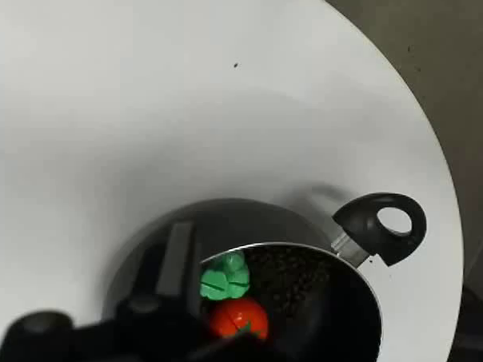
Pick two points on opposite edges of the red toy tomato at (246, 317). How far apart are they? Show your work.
True size ≈ 5.6 cm
Opposite edges: (210, 314), (267, 319)
Size in pixels = √((267 − 210)² + (319 − 314)²) = 57 px
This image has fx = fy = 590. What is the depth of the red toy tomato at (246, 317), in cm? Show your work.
Depth = focal length × true size ÷ size in pixels = 590 × 5.6 ÷ 57 = 58.0 cm
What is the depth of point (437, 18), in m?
1.481
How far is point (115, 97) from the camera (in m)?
0.477
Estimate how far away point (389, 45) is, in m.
1.473
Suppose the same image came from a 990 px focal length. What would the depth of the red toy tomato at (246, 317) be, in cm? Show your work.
Depth = focal length × true size ÷ size in pixels = 990 × 5.6 ÷ 57 = 97.3 cm
